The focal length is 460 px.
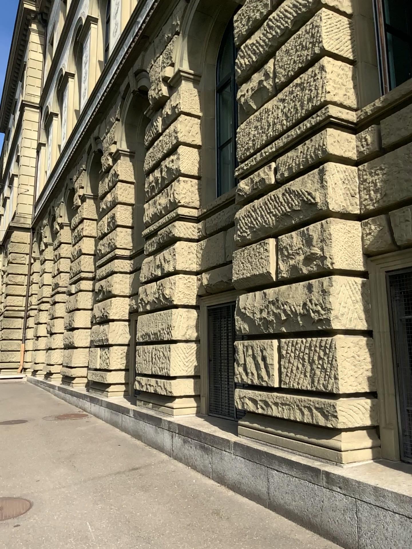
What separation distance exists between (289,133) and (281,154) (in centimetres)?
22

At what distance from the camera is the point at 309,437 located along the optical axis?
12.8ft

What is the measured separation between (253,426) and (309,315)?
1.41 meters

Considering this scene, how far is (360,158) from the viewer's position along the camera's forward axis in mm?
3990

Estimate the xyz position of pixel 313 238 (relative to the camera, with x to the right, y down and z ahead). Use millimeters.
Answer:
(970, -274, 4102)

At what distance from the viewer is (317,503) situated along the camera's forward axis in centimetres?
356

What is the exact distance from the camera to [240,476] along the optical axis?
4.44m

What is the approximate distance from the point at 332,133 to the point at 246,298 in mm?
1847

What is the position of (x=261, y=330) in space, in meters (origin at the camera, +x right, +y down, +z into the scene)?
(0.57, 0.62, 4.60)

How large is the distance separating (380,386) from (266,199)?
2.11m

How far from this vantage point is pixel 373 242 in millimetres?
3943

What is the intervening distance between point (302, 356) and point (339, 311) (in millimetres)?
569

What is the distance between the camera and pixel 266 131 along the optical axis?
490cm

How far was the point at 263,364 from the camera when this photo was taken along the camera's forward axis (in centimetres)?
456

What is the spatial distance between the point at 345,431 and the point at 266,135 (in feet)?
9.95

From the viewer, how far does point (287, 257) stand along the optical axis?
4367mm

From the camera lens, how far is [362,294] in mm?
3977

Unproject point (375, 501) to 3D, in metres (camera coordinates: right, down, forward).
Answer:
(1.14, 1.56, 3.06)
